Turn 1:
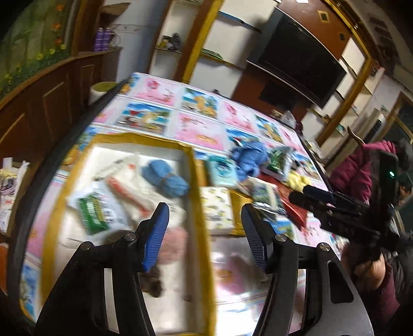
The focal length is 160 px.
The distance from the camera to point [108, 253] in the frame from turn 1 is 6.5 centimeters.
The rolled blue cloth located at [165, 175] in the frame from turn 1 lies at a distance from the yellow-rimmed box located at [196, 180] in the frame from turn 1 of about 4.6 centimeters.
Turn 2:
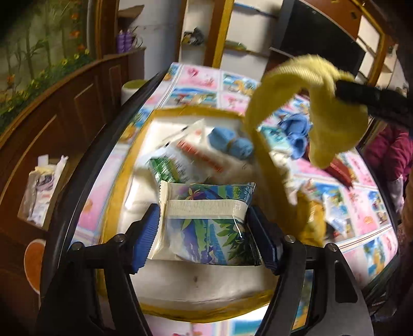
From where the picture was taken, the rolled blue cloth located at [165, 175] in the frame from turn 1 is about 22.9 centimeters away.
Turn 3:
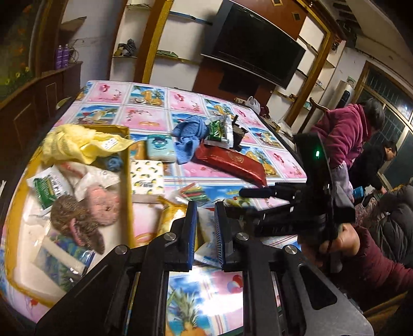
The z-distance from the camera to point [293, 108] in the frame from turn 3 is 205.7 centimeters.
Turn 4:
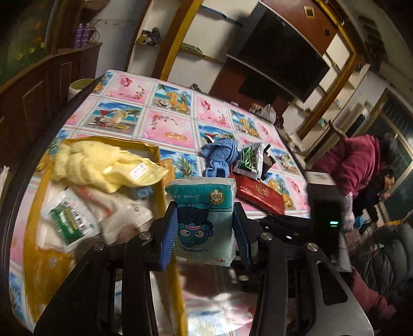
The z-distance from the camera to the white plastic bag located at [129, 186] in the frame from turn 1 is 19.3 centimeters.
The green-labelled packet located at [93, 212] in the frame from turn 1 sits 14.7 centimeters from the camera.
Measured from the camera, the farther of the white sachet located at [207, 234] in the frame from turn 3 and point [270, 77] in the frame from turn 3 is point [270, 77] in the frame from turn 3.
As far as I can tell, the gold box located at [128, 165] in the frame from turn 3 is 20.5 centimeters from the camera.
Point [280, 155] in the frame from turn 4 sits 55.4 centimeters from the camera.
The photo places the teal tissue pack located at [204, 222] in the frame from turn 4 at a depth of 11.5 centimeters.
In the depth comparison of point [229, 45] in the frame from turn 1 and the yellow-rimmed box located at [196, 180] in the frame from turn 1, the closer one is the yellow-rimmed box located at [196, 180] in the frame from turn 1.
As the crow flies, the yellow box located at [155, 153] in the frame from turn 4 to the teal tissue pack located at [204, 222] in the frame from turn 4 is 17.6 centimeters.
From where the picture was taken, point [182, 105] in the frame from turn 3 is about 51.9 centimeters away.
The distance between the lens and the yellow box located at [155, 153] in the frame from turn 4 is 25.6 centimeters.
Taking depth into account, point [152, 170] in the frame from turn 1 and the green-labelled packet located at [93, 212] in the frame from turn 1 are 10.9 centimeters apart.
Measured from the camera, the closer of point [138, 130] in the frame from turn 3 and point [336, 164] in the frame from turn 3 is point [138, 130] in the frame from turn 3.
